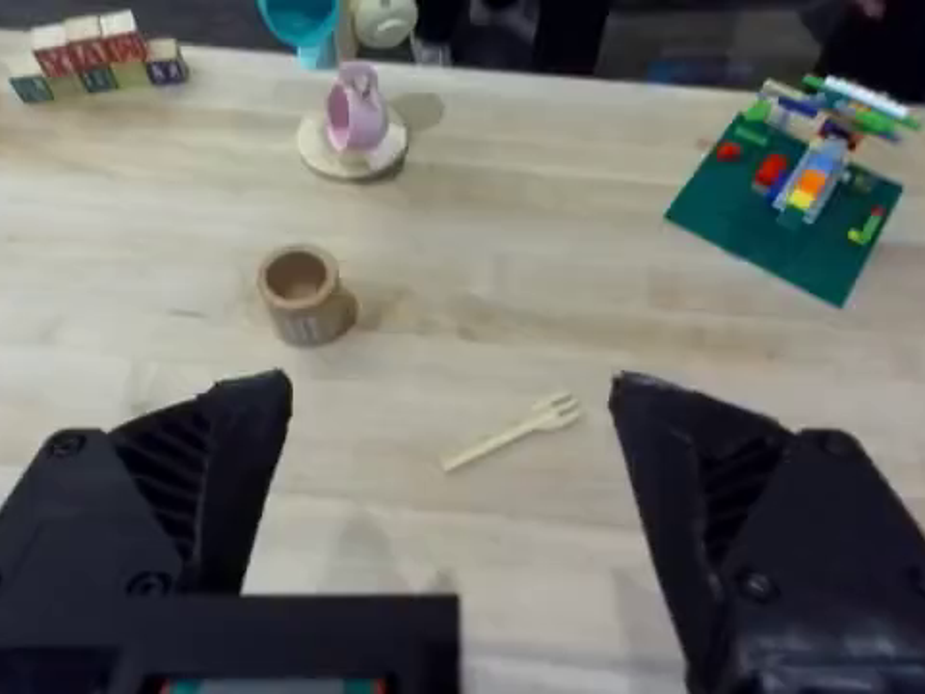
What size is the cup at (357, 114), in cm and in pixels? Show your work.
True size ~ 6.6 cm
Endpoints: (357, 62), (357, 149)
Size in pixels = 149 - 62 = 87 px
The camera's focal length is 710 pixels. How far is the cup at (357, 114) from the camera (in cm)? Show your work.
Distance from the camera = focal length * true size / size in pixels = 710 * 6.6 / 87 = 53.9 cm
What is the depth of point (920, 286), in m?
0.579
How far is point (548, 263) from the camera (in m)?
0.585
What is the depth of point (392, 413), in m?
0.515
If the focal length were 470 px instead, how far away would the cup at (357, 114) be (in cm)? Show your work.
Distance from the camera = focal length * true size / size in pixels = 470 * 6.6 / 87 = 35.7 cm
